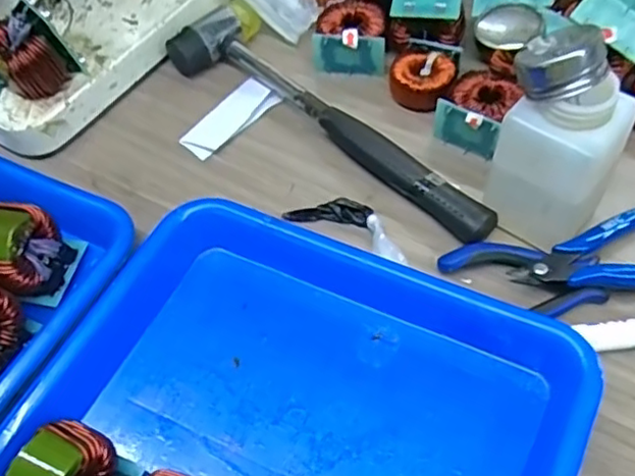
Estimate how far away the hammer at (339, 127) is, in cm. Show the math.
Opposite edges: (188, 25), (471, 242)
Actual size across the line of sight ≈ 23.2 cm
Size in pixels = √((471 − 188)² + (242 − 25)²) = 357 px
Focal length ≈ 630 px
Distance = focal length × actual size ÷ size in pixels = 630 × 23.2 ÷ 357 = 40.9 cm
